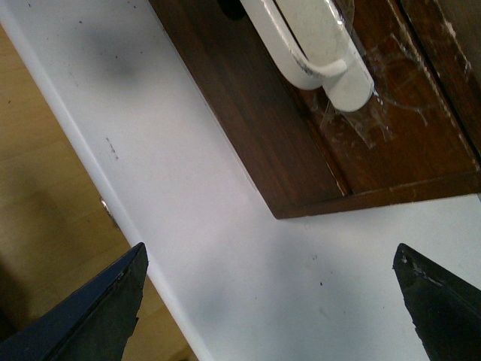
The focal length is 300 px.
Prompt: Ignoring left-right and up-down, how far ahead of the fingers along the gripper's axis is the handle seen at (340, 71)?
1: 15.2 centimeters
2: 8.7 centimeters
Response: 2

Prompt: Where does the handle sit laterally compared with the fingertips?
1: left 4.3 centimeters
2: right 4.3 centimeters
Response: 2

Prompt: In its own camera frame, must the tool tip rise or drop to point straight at the handle?
1: down
2: up
Response: 2

